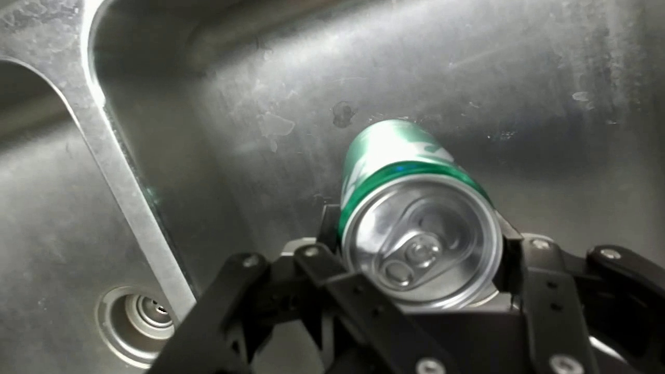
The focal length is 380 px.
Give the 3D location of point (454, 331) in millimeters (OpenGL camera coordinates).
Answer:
(28, -34, -91)

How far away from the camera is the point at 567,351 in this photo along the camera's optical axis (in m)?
0.073

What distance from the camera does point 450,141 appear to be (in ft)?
1.076

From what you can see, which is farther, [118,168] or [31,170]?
[31,170]

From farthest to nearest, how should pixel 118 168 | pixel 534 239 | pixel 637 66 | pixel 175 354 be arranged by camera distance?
pixel 637 66, pixel 118 168, pixel 534 239, pixel 175 354

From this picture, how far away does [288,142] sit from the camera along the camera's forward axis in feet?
1.152

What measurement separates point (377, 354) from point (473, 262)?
0.078m

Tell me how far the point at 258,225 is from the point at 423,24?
0.236 meters

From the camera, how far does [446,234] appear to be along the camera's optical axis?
140mm

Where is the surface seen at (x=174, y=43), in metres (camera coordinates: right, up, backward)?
(-0.127, 0.114, -0.302)

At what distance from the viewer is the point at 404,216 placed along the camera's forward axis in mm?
139

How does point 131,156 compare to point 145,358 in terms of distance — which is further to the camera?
point 145,358

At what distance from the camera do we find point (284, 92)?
1.109 feet

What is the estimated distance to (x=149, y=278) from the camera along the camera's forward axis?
0.421 metres

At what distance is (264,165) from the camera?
0.361 metres

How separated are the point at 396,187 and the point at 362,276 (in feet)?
0.145

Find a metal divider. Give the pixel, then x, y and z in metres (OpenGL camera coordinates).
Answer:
[130,187], at (-0.132, 0.000, -0.246)

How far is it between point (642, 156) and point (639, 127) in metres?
0.024
